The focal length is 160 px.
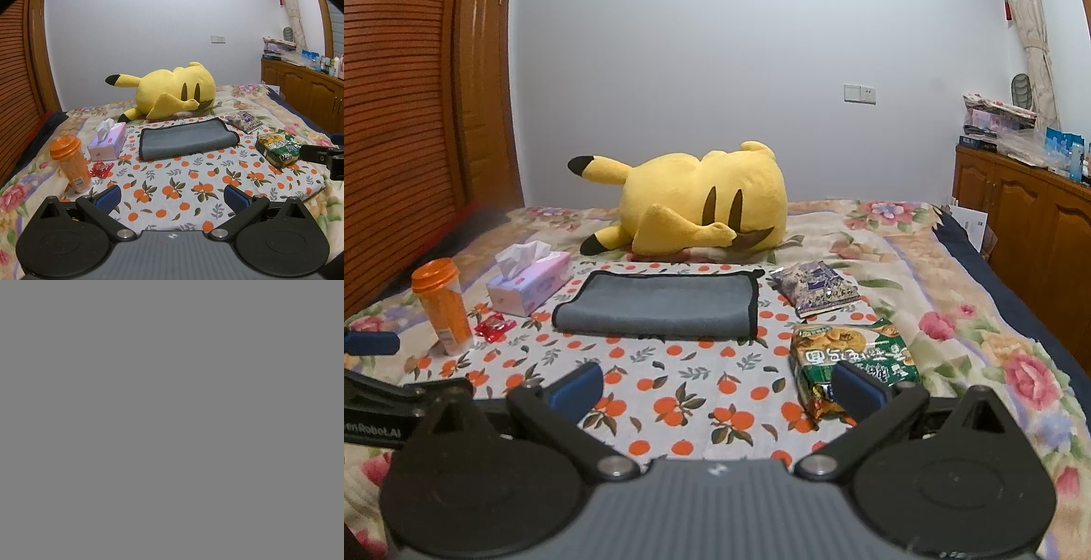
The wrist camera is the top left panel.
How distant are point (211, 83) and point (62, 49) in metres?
1.79

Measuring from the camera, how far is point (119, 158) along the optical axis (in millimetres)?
463

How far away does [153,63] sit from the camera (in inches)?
60.99

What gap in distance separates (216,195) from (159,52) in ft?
5.40

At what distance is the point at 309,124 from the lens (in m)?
0.59

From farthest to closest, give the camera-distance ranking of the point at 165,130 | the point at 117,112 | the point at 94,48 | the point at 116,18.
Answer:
the point at 94,48 → the point at 116,18 → the point at 117,112 → the point at 165,130

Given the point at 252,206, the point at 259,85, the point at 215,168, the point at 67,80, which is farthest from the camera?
the point at 67,80

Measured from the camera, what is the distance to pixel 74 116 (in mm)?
825

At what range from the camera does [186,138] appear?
50.9 centimetres

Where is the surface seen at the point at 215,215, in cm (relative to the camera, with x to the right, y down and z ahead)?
(7.8, 12.7, 27.9)

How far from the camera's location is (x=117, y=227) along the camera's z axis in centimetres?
6.3

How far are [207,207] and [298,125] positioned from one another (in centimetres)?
64.0

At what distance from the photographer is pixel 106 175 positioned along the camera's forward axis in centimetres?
40.4

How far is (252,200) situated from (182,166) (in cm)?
32.0

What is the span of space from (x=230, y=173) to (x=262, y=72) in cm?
193.0

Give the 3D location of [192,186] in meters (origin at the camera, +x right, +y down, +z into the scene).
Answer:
(0.042, 0.084, 0.351)

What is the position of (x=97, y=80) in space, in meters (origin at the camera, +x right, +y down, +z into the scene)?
(-0.869, -0.779, 1.555)

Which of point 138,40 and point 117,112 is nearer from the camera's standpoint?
point 117,112

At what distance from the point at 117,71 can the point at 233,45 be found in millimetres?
1359

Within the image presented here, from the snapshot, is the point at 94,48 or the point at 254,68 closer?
the point at 94,48

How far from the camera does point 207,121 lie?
1.988 feet

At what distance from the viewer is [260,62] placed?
5.247 feet
